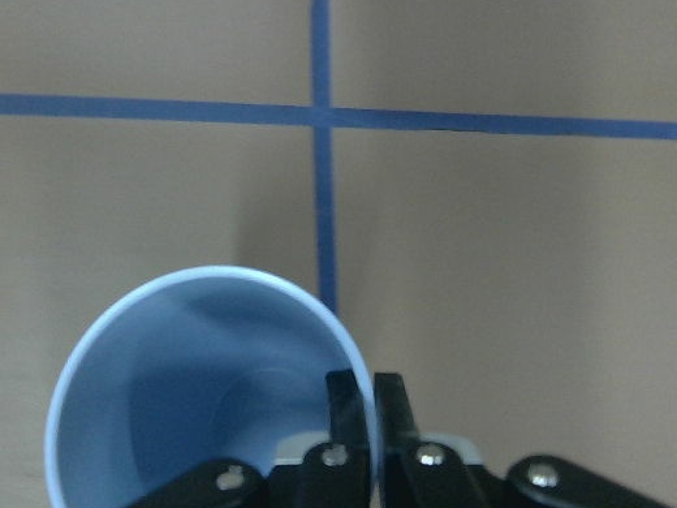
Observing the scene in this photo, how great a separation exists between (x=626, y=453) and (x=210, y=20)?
0.318 metres

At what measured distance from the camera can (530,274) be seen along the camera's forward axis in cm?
32.6

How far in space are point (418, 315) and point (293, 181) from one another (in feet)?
0.310

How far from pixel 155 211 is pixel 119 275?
0.117 ft

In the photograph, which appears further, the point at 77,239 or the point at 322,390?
the point at 77,239

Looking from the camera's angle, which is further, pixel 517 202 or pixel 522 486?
pixel 517 202

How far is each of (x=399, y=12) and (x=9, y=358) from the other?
0.842 feet

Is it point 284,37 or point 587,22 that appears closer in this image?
point 284,37

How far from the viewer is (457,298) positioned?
32.0 cm

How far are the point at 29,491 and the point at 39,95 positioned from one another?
19.1 centimetres

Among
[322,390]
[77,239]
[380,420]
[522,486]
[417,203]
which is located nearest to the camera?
[522,486]

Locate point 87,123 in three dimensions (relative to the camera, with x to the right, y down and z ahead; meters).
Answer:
(-0.120, -0.063, 0.289)

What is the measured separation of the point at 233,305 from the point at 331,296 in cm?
13.6

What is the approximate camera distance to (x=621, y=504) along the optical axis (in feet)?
0.321

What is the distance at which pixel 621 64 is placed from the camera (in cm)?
33.1

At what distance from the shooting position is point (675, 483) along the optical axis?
1.123 feet

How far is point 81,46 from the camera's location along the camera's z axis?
28.8cm

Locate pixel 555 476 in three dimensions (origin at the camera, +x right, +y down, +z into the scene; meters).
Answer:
(0.038, 0.039, 0.106)

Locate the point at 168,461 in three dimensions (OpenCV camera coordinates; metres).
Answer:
(-0.055, 0.068, 0.196)

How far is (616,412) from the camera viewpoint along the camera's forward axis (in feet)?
1.102

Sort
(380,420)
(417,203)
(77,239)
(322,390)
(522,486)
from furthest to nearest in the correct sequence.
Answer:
(417,203)
(77,239)
(322,390)
(380,420)
(522,486)

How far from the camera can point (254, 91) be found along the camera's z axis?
301 mm

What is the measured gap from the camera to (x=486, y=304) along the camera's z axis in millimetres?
323
